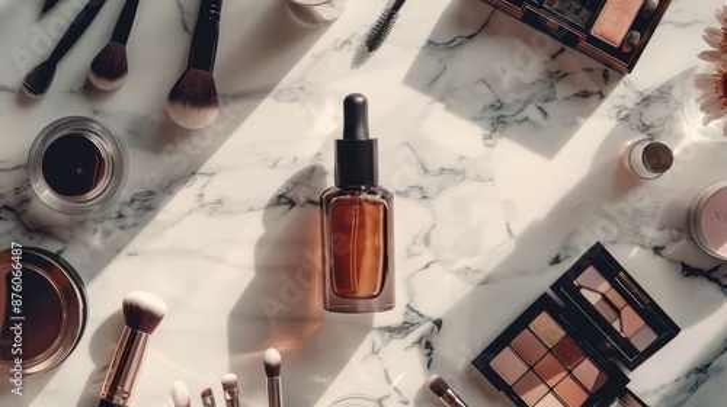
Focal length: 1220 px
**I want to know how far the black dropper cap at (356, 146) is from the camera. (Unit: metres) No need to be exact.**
0.56 metres.

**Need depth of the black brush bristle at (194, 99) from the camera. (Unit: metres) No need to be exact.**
0.58 metres.

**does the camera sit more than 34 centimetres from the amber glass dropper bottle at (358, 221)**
Yep.

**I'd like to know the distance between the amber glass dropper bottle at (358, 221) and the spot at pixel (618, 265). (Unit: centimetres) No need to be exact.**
13 centimetres.

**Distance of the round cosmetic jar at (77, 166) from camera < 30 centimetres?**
Nope.

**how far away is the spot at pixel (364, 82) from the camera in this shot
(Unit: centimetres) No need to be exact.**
60 centimetres.

